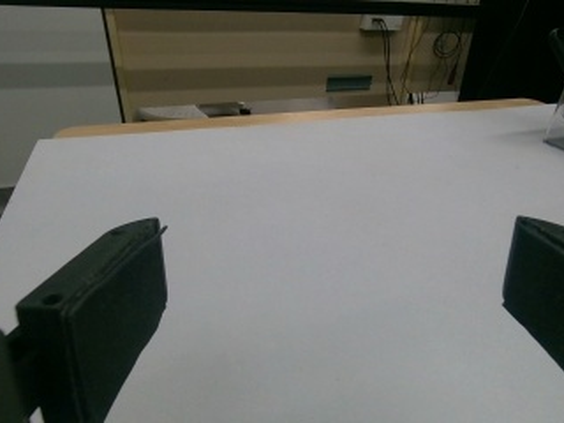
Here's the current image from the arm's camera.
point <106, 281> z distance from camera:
7.0 cm
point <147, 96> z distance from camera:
140.3 cm
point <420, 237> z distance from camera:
27.8 cm
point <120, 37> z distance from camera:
127.2 cm
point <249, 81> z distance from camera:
149.2 cm
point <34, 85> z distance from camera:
124.2 cm
